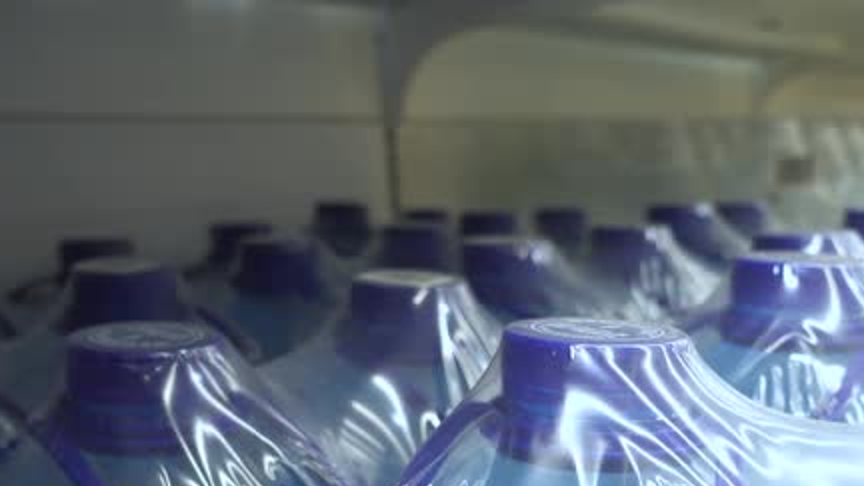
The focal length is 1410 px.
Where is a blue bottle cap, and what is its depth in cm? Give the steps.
Position in the image: (595, 379)
Edges: (505, 381), (693, 377)
Span in the image = sqrt((693 - 505)^2 + (381 - 377)^2) = 188 px
Physical span ≈ 4.9 cm
Distance from the camera = focal length * physical span / span in the image = 1410 * 4.9 / 188 = 36.8 cm
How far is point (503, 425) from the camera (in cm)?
38.0
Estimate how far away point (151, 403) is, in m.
0.421
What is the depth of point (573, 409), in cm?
36.6
